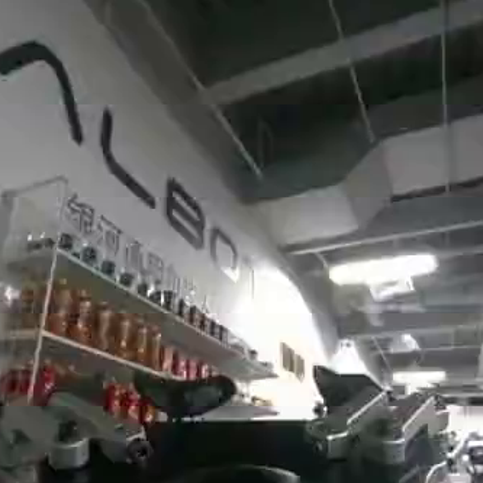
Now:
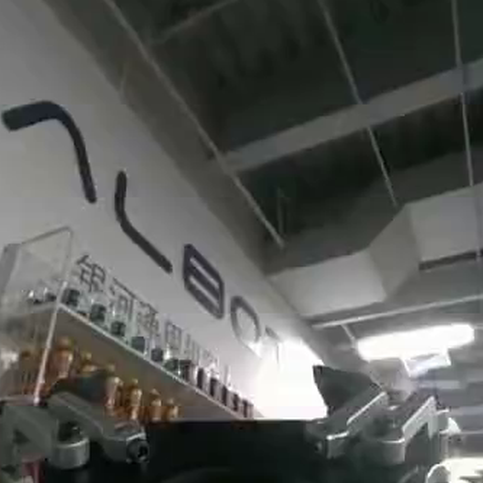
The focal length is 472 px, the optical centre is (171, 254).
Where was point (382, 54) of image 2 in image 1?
out of view
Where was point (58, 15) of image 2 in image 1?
out of view
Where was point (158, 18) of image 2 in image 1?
out of view
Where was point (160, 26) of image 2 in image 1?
out of view
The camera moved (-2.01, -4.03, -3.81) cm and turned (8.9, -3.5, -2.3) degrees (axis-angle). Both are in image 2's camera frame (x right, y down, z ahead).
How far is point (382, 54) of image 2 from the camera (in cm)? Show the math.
Match in image 1: out of view, so can't triangulate
Depth ≈ 151.0 cm
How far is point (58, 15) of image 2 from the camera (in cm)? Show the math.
Match in image 1: out of view, so can't triangulate
Depth ≈ 114.8 cm
